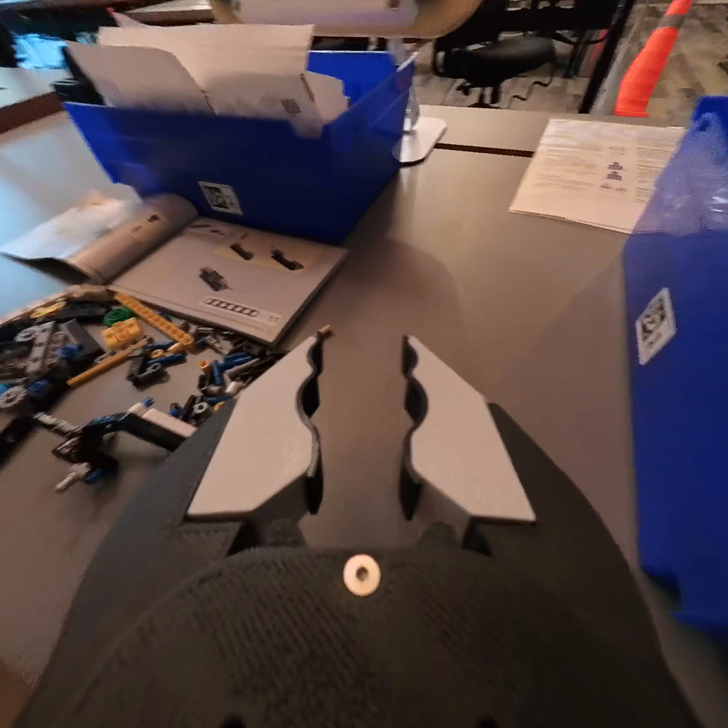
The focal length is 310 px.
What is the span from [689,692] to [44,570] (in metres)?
0.286

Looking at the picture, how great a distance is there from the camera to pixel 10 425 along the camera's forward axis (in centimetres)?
19.4

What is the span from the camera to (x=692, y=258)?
16.1cm

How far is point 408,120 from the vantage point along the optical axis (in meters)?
0.465

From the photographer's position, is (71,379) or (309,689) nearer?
(309,689)

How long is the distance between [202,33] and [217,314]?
0.646 ft

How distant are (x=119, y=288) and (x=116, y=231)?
61 millimetres

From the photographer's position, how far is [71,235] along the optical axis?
13.00 inches

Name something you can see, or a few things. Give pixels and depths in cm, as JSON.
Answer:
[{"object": "printed sheet", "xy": [595, 173], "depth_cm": 35.4}, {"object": "open booklet", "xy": [221, 275], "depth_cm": 27.6}]

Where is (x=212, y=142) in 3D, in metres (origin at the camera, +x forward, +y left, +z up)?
(0.258, 0.128, 0.187)

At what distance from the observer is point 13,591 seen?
14.8 centimetres

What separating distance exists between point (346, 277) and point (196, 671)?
26.1cm

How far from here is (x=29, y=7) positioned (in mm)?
1780

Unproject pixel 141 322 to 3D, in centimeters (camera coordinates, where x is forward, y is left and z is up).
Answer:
(25.5, 18.6, 3.5)

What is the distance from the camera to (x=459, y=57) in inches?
67.28

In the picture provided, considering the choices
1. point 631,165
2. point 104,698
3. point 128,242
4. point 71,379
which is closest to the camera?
point 104,698

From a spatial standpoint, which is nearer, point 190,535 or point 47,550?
point 190,535

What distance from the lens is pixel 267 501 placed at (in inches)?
2.55
